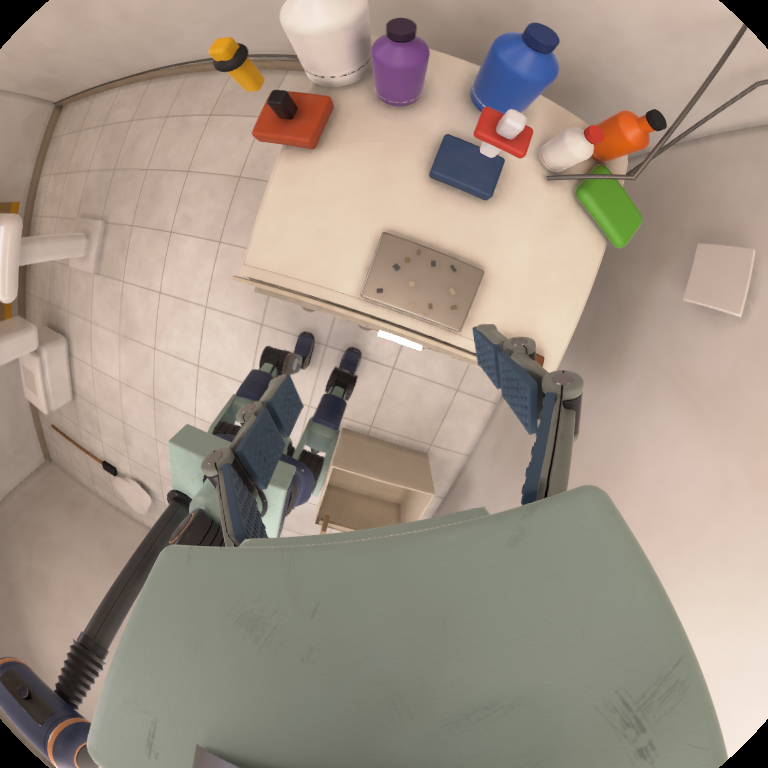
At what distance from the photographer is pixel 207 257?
1.35 meters

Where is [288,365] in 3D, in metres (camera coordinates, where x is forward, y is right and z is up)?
(1.086, -0.349, 0.068)

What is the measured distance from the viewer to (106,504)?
83.28 inches

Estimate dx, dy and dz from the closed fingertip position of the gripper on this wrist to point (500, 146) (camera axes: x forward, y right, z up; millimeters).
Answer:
(105, 141, 283)

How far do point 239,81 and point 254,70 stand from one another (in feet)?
0.09

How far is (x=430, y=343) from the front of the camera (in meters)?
0.63

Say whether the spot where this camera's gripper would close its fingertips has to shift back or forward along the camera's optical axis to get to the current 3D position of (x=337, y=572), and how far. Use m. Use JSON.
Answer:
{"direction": "back", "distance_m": 0.130}

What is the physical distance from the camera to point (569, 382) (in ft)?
0.31

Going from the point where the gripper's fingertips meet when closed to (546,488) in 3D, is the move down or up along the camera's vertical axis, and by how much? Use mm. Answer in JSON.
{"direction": "down", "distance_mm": 30}

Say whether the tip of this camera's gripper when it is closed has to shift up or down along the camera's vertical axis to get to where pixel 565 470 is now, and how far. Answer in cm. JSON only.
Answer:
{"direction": "down", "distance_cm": 2.8}

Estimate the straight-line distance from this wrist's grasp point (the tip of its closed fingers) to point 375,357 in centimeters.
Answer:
137.6

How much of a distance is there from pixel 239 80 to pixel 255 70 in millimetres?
27

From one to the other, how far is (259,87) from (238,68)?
0.07 m

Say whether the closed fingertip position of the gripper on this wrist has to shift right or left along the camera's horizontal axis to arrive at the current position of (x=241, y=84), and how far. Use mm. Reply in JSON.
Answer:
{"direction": "left", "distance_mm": 206}

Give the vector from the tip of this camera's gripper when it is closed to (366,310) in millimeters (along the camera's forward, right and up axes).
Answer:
(445, -35, 146)

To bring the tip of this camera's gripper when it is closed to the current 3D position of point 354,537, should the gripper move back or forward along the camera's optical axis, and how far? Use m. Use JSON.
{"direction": "back", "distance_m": 0.117}

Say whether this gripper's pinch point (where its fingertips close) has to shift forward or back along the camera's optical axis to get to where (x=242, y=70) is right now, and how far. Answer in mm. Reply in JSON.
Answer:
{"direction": "forward", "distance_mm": 52}

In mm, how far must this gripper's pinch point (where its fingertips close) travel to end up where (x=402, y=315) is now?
469

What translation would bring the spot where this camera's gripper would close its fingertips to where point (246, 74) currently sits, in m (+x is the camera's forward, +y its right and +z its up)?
(0.064, -0.187, 0.419)

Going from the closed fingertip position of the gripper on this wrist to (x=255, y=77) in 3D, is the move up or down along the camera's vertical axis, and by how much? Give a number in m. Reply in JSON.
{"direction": "up", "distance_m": 0.434}
